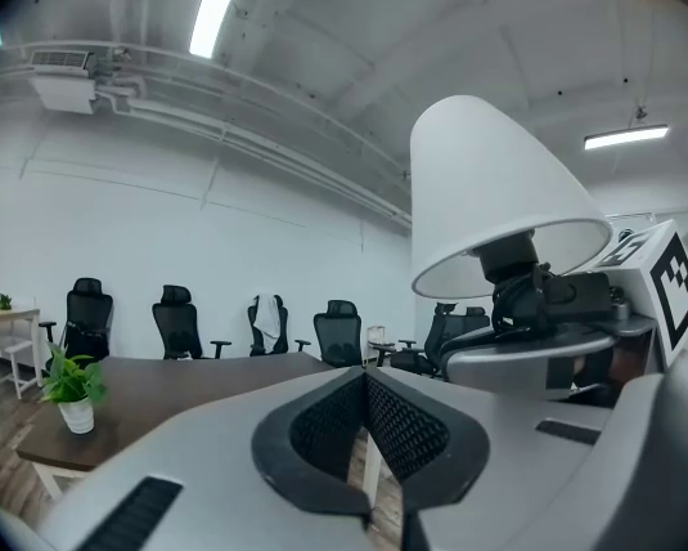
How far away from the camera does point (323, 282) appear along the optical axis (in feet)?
9.288

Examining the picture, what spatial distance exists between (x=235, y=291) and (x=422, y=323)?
130.32 inches

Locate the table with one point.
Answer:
(167, 382)

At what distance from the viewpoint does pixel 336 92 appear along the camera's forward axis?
2043 mm

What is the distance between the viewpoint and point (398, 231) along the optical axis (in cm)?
409.8

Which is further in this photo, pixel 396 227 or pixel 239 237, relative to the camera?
pixel 396 227

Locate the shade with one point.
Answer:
(497, 191)

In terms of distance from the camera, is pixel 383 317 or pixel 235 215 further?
pixel 383 317

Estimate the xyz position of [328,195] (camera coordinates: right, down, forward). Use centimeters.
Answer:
(-26.6, -131.8, 304.9)

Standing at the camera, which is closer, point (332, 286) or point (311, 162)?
point (311, 162)

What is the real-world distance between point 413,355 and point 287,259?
1953mm

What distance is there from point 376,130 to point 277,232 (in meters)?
2.245

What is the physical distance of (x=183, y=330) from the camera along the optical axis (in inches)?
63.39

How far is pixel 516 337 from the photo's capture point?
0.092m

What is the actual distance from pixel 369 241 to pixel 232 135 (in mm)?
2648

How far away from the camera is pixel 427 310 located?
3600 mm

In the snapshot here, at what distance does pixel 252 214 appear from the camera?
7.530 feet

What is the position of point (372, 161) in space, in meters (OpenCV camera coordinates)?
(0.449, -1.911, 2.941)

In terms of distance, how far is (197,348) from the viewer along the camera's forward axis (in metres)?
1.713
